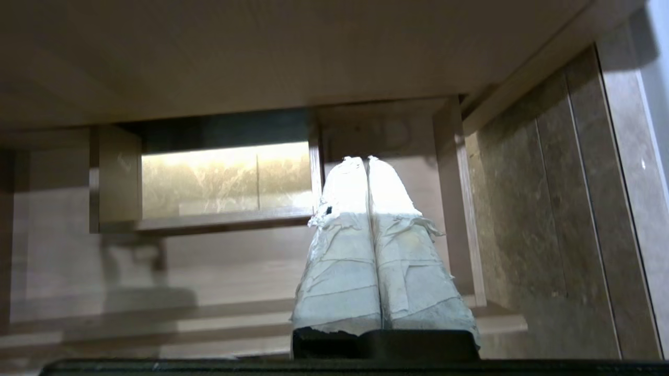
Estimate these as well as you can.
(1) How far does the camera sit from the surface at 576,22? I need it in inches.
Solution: around 14.3 inches
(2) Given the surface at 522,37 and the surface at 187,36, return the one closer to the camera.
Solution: the surface at 187,36
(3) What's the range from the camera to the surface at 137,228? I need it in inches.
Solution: around 23.8 inches
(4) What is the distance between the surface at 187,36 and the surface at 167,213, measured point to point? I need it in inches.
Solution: around 29.2 inches
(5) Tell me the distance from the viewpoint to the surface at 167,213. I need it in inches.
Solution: around 36.7 inches
